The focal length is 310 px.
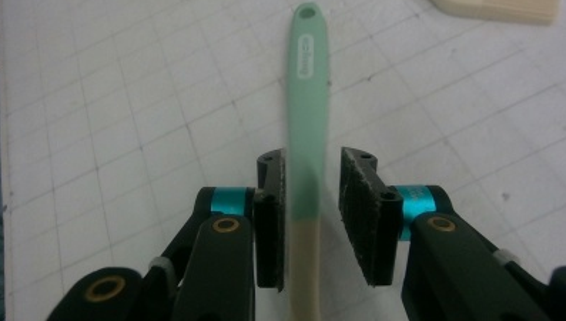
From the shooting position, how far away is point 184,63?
15.9 cm

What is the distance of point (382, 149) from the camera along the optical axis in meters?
0.12

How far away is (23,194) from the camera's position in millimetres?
149

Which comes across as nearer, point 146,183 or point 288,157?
point 288,157

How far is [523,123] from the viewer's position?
0.12 metres

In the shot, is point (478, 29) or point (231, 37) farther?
point (231, 37)

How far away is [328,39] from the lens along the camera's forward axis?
148mm

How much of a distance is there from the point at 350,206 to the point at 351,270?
32 millimetres

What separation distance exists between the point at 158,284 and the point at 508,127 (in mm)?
130

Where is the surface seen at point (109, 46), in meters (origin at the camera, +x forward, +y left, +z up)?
(0.175, 0.099, 0.065)

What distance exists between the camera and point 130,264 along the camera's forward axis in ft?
0.41

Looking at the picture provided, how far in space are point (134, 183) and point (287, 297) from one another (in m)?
0.08

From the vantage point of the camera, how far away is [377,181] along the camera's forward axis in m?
0.08

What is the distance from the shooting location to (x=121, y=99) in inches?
6.26

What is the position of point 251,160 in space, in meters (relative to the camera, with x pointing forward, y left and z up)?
(0.132, 0.013, 0.000)

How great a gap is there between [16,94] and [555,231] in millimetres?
261

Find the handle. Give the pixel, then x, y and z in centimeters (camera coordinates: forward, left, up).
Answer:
[308, 79], at (13.8, -1.1, 3.6)

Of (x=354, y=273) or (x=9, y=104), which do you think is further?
(x=9, y=104)
